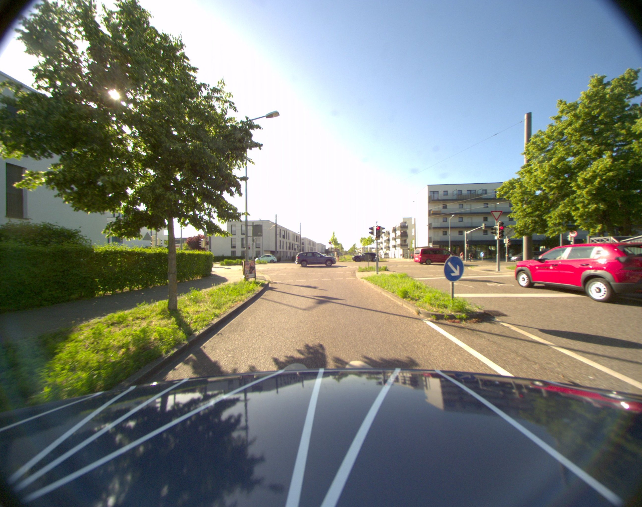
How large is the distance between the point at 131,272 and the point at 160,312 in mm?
3837

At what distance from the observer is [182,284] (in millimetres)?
10766

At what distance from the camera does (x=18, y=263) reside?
5370 mm

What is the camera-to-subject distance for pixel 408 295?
21.7ft

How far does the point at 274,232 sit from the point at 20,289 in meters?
47.5

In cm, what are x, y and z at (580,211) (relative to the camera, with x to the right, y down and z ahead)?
(1291, -220, 1125)

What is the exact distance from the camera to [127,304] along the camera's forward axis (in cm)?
690

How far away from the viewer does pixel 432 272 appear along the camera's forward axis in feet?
50.7

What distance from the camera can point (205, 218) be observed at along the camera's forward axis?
5932mm

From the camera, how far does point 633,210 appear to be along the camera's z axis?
11303 millimetres

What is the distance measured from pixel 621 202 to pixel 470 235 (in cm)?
3972

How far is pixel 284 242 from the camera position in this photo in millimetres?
61518

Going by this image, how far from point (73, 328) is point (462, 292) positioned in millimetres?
10792

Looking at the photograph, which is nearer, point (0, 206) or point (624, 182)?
point (0, 206)

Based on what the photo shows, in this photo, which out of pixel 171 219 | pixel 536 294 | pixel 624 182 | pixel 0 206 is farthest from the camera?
pixel 624 182

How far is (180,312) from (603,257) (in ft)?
36.3

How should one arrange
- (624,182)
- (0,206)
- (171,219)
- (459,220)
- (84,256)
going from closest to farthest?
(171,219)
(84,256)
(0,206)
(624,182)
(459,220)

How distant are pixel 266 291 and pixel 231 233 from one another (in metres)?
43.9

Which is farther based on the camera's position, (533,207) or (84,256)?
(533,207)

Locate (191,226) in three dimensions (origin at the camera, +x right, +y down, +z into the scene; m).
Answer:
(-3.37, -0.75, 5.80)

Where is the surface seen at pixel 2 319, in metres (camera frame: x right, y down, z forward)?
(-7.54, 1.49, 5.31)

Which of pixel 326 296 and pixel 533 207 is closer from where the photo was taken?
pixel 326 296

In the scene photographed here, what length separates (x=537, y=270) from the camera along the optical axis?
781 centimetres
